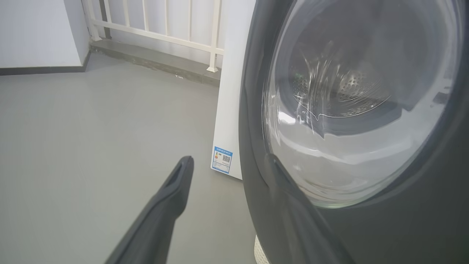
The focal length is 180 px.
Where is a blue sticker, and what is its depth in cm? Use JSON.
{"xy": [222, 159], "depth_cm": 61.1}
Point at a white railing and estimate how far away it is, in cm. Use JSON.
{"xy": [165, 29], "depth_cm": 124.7}
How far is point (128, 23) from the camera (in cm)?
128.6
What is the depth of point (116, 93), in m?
1.00
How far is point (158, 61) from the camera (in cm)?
130.5
